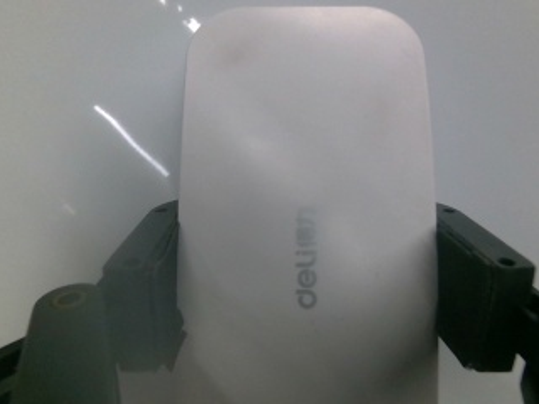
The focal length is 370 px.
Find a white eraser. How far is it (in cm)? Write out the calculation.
Pixel: (307, 256)
Endpoints: (181, 205), (433, 205)
Size in the image = 433 − 181 = 252 px
Actual size ≈ 5.9 cm
Distance from the camera = focal length × actual size ÷ size in the image = 370 × 5.9 ÷ 252 = 8.7 cm
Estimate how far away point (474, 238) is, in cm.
7.8
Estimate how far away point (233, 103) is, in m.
0.086
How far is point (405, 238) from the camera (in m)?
0.083
